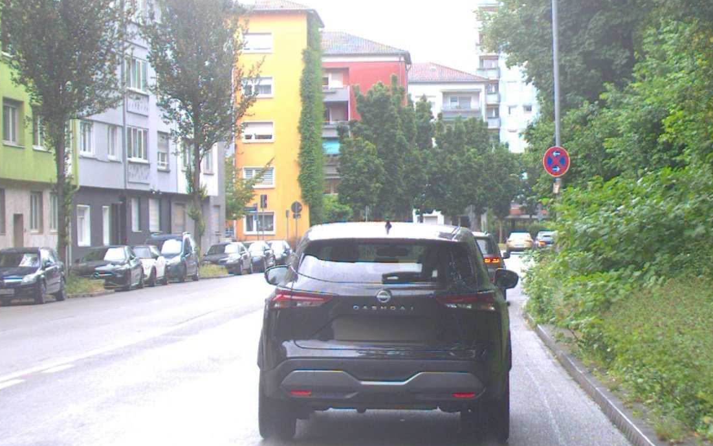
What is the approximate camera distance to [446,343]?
49.1 ft

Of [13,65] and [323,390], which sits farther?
[13,65]

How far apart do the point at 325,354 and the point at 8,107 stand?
183 feet

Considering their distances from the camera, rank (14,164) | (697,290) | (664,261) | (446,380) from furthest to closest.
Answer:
(14,164) > (664,261) > (697,290) > (446,380)

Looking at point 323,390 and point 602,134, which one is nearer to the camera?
point 323,390

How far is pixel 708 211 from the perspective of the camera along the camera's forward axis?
79.9 feet

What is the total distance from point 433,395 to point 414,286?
740mm

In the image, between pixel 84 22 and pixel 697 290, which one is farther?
pixel 84 22

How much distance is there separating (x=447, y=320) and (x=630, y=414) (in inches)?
158

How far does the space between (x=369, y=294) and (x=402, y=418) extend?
2.82 feet

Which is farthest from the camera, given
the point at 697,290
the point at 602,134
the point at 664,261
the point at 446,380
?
the point at 602,134

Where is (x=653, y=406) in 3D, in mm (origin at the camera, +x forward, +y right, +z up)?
(18597, 2499, -1532)

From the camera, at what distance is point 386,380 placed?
14919mm

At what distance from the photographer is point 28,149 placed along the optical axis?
236ft

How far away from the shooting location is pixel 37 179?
7455 centimetres

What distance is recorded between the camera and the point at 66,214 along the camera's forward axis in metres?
78.9

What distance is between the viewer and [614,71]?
189 feet

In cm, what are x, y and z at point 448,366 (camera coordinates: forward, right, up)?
(1494, 62, -96)

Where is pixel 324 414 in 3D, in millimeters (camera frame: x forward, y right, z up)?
(14968, -216, -1285)

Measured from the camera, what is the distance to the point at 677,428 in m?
15.6

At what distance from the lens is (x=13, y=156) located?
70.8 meters

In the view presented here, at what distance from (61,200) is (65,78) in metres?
15.5

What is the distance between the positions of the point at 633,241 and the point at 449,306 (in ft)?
34.2
